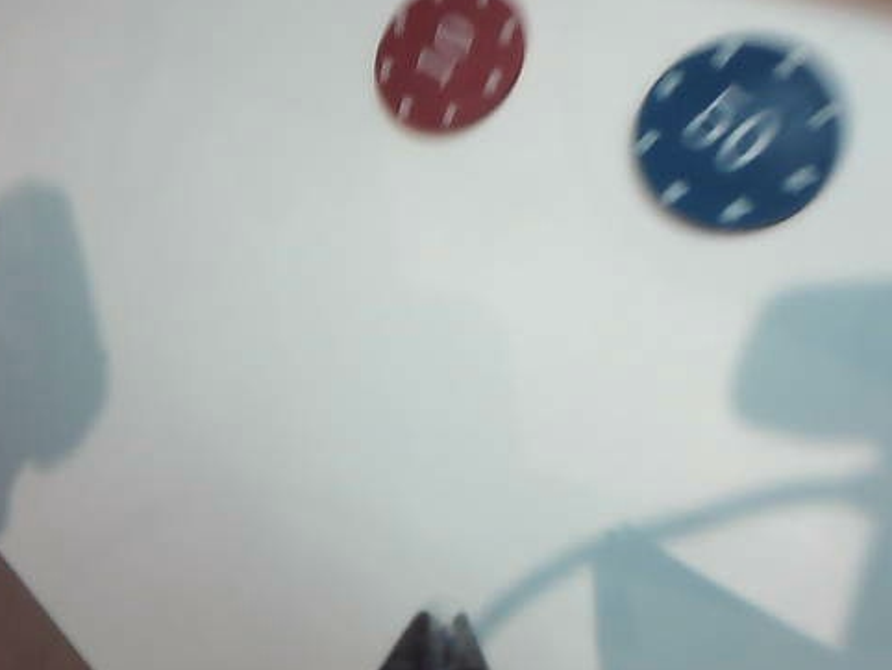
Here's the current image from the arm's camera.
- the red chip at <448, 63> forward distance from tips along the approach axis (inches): 5
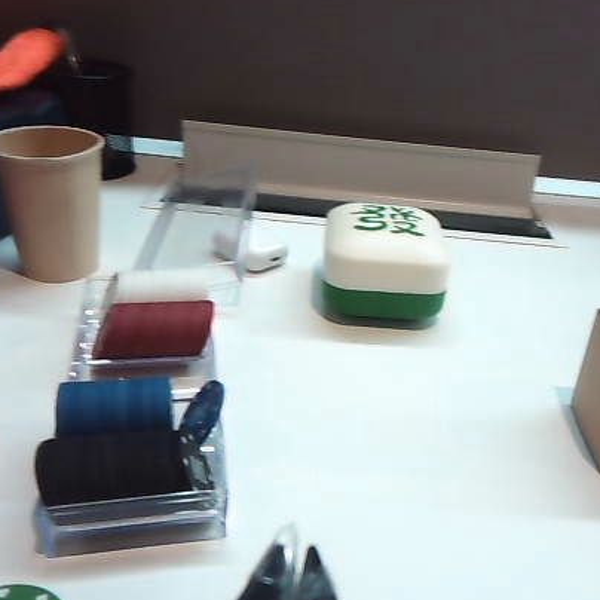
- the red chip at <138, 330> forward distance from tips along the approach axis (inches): 10
